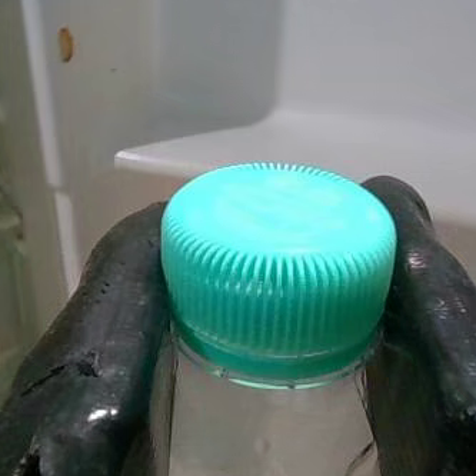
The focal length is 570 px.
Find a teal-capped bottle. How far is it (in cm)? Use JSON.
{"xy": [278, 252], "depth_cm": 6.5}
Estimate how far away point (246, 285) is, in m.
0.06
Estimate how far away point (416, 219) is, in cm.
7.8
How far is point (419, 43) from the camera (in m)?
0.26
